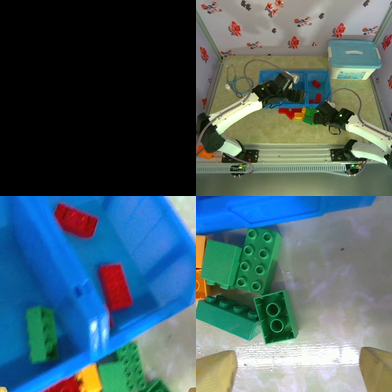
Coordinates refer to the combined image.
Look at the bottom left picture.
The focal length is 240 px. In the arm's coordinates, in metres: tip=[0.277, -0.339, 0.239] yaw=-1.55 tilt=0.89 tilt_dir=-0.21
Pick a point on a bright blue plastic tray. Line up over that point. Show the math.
Bright blue plastic tray: at (168, 248)
Spot straight below the gripper: (49, 390)
Gap right in the image: about 0.129 m
Gap up in the image: about 0.174 m
Image right, in the arm's axes = (cos(yaw), sin(yaw)) = (cos(-1.55), sin(-1.55)) = (0.021, -1.000)
Image up, in the arm's axes = (-sin(yaw), cos(yaw)) = (1.000, 0.021)
Move = gap right * image right + gap up * image up = 0.129 * (0.021, -1.000) + 0.174 * (1.000, 0.021) = (0.177, -0.125) m
New position = tip + move = (0.277, -0.339) + (0.177, -0.125) = (0.454, -0.464) m
Length of the move = sqrt(0.177^2 + (-0.125)^2) = 0.217 m
Lined up already (within 0.02 m)? 0.217 >= 0.02, so no
